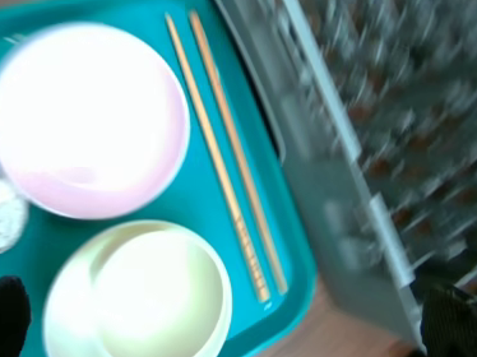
Would you mind estimating how wide the pink bowl at pixel (86, 115) is in centimeters? Digits only.
12.1
If I drew a straight line from the small white bowl at pixel (139, 300) to the pink bowl at pixel (86, 115), how long would it be in centimeters? Digits only.
12.8
